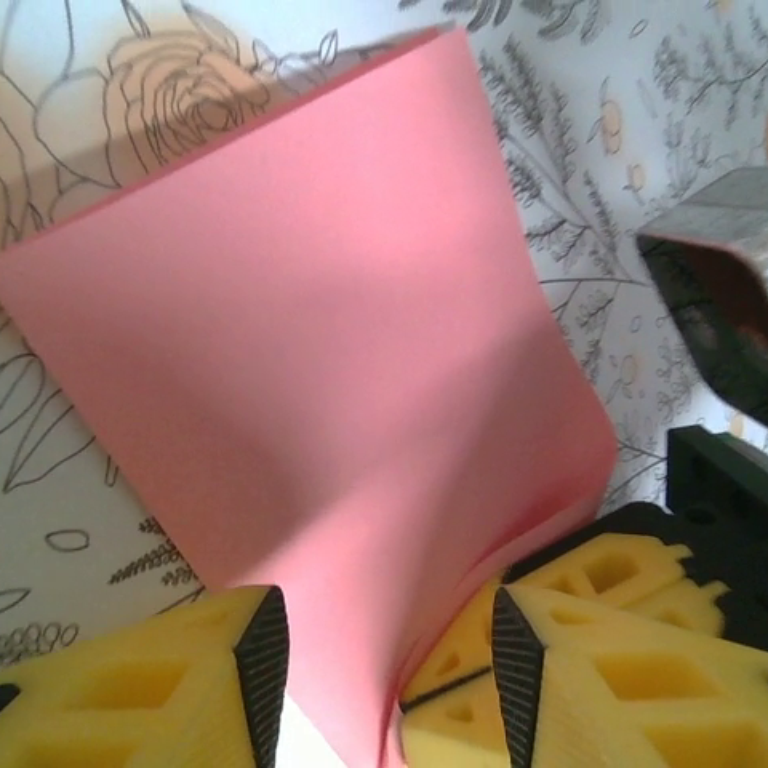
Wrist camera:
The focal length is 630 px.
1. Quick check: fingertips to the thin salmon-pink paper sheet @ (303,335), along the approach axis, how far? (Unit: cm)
approximately 2.9 cm
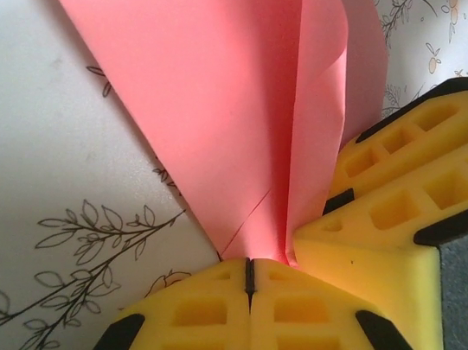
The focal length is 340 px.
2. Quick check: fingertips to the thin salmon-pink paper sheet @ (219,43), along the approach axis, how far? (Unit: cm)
approximately 1.2 cm
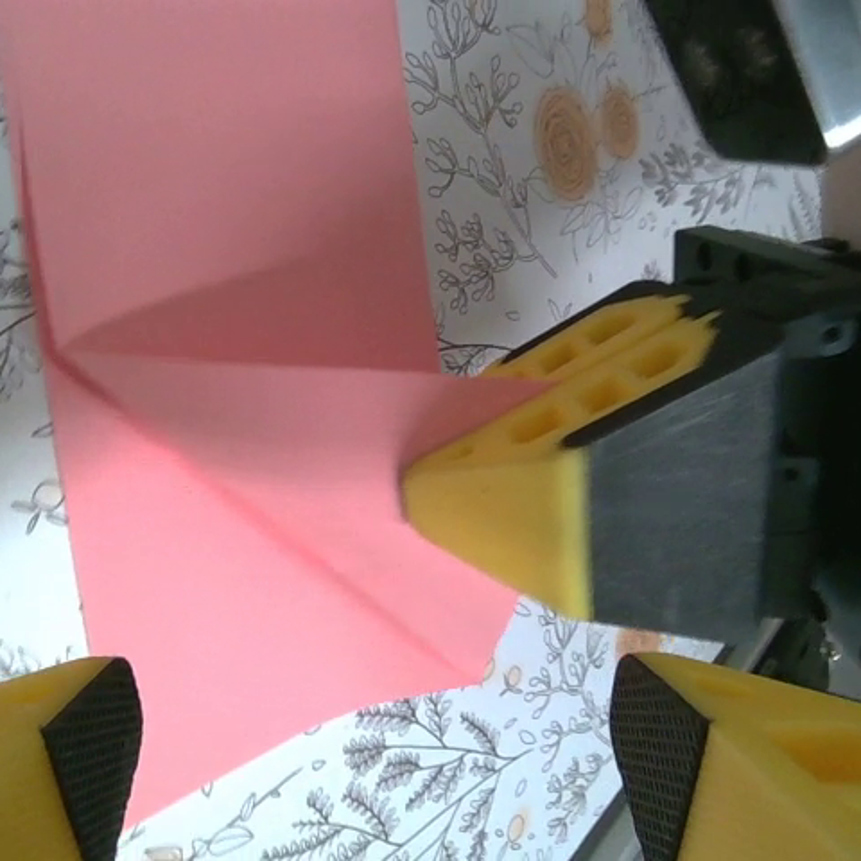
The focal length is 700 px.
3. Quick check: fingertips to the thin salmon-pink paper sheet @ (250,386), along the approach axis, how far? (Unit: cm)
approximately 6.7 cm
